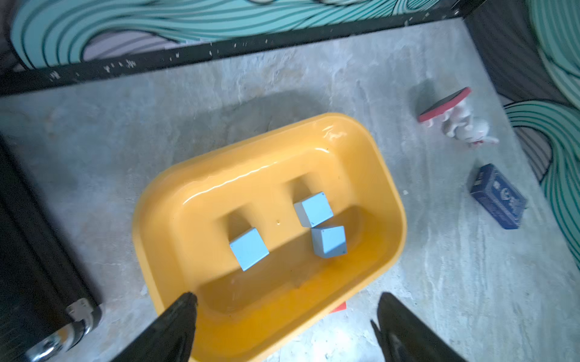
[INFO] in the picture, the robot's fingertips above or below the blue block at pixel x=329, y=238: below
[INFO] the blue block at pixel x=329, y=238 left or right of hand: right
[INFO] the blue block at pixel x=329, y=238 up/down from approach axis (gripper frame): down: 6.7 centimeters
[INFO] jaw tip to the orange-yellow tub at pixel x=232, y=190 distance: 16.3 centimeters
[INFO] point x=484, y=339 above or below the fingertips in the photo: below
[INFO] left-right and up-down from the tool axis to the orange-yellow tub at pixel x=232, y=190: left: 6.3 centimeters, down: 2.6 centimeters
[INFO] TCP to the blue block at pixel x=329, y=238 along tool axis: 11.8 centimeters
